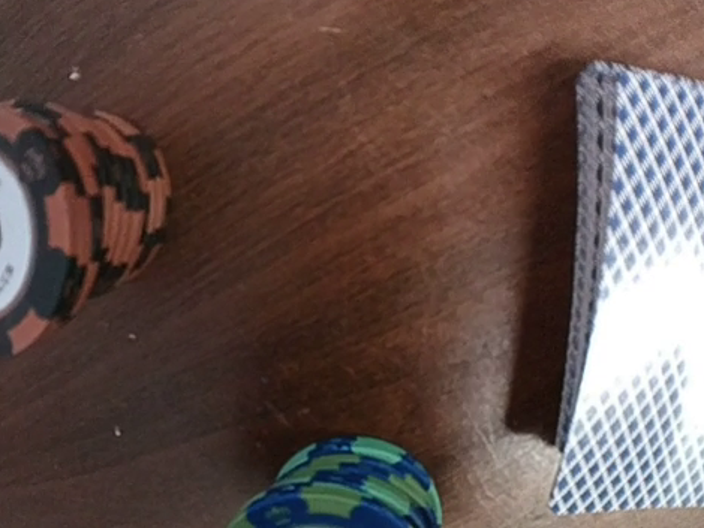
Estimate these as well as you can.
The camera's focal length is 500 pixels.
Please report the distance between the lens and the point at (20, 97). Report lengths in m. 0.100 meters
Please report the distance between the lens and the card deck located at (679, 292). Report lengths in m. 0.080 meters
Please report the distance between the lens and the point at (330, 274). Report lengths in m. 0.102 meters
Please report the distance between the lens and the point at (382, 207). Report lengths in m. 0.100 meters
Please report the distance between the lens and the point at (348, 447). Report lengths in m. 0.101 meters
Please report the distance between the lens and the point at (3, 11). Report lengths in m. 0.097 meters
